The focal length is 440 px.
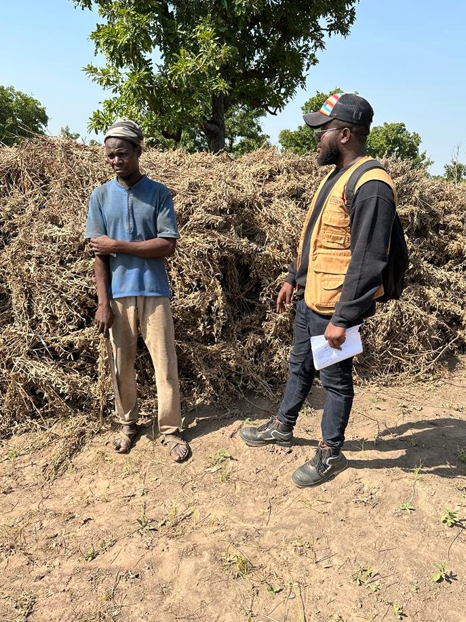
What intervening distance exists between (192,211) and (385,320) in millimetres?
2198

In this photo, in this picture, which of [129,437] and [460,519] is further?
[129,437]

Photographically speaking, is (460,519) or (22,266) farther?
(22,266)

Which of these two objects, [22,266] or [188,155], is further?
[188,155]

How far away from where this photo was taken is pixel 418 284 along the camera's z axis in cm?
493

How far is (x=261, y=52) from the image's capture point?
11.2 m

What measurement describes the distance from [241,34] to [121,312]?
395 inches

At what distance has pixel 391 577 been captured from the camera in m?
2.13

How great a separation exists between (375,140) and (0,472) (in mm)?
34150

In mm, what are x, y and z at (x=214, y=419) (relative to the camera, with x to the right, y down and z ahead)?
(-152, 878, 3572)

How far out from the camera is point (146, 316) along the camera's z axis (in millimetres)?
2953

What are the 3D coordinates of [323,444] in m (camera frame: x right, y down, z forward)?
(0.56, 0.83, 2.73)

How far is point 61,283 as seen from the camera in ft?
11.4

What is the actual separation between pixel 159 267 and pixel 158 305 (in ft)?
0.83

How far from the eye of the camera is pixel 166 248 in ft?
9.11

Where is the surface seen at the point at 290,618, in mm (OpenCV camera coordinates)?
(257, 1371, 1964)

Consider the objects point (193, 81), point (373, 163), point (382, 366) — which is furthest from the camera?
point (193, 81)

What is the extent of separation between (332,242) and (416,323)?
268cm

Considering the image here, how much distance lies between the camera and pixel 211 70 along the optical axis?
888 centimetres

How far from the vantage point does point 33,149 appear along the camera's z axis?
413cm

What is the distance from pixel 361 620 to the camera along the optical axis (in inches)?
76.5

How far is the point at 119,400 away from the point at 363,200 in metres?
2.16

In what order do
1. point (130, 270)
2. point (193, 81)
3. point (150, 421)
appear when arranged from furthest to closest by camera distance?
point (193, 81)
point (150, 421)
point (130, 270)
